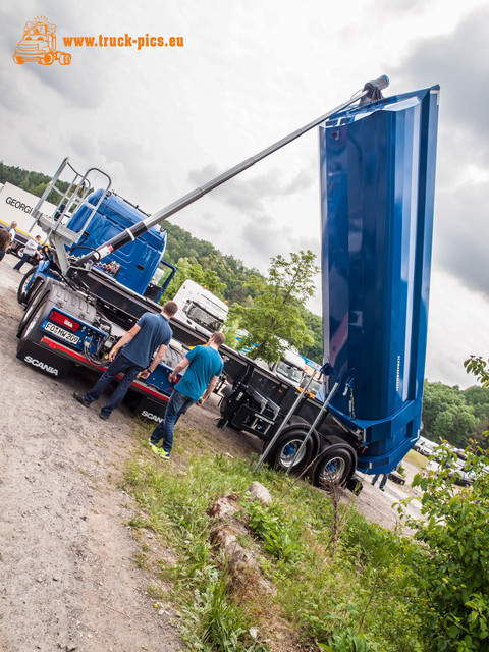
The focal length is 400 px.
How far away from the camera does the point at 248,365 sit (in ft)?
23.8

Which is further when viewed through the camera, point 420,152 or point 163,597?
point 420,152

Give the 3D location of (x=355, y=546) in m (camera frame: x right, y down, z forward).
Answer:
(1.47, 2.94, 5.38)

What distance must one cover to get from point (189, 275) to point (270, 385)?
2460 cm

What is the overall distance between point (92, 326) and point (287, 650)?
3984mm

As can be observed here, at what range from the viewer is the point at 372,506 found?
8781 mm

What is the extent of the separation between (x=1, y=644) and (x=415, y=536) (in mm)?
2390

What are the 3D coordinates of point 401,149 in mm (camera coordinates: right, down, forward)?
(2001, -2247, 5133)

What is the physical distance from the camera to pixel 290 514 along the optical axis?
4.52m

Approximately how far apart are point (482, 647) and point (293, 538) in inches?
76.1

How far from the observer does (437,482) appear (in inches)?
107

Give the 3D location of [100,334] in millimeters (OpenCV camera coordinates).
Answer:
(-1860, 112, 5211)

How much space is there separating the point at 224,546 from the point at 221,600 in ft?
2.05

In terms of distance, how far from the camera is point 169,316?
5277 millimetres

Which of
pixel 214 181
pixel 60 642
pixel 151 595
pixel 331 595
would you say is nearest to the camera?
pixel 60 642

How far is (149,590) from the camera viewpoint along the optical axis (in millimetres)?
2578

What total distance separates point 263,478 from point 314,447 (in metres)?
1.46

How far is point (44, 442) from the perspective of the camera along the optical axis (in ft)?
11.8

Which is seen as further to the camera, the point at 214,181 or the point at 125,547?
the point at 214,181

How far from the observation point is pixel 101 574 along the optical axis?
252cm

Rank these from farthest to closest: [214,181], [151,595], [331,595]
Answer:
[214,181] > [331,595] > [151,595]

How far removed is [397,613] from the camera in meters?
3.11

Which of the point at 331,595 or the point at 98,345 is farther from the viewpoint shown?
the point at 98,345
